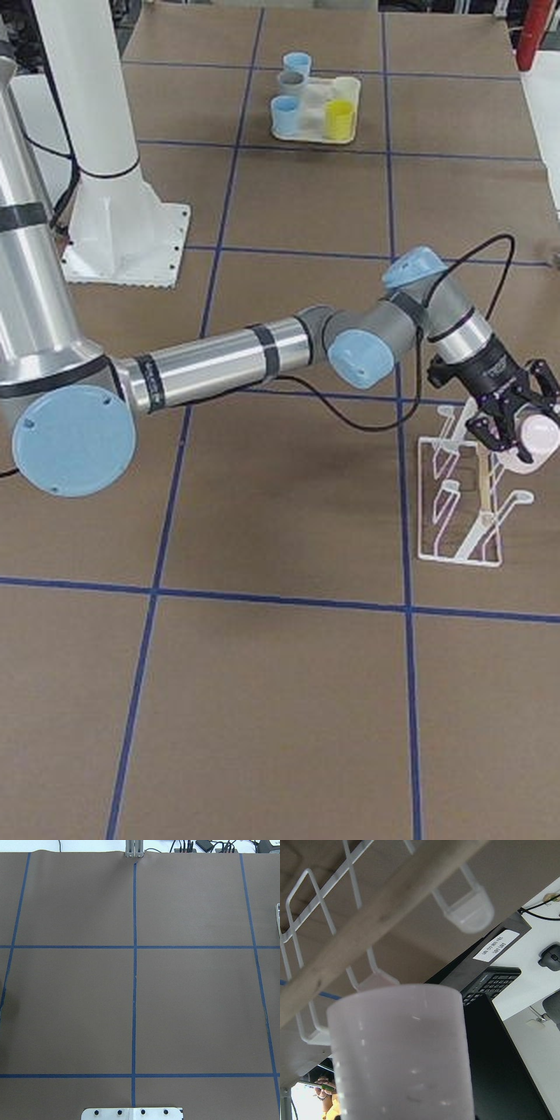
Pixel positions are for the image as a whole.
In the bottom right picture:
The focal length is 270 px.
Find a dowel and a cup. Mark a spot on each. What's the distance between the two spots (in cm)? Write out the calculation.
Dowel: at (353, 957), depth: about 10.6 cm
Cup: at (400, 1056), depth: about 11.1 cm
Difference in the image plane: about 4.5 cm
Depth difference = 11.1 - 10.6 = 0.5 cm
Total distance = sqrt(difference in the image plane^2 + depth difference^2) = sqrt(4.5^2 + 0.5^2) = 4.5 cm
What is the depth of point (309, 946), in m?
0.331
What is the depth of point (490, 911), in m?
0.134
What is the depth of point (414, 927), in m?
0.355
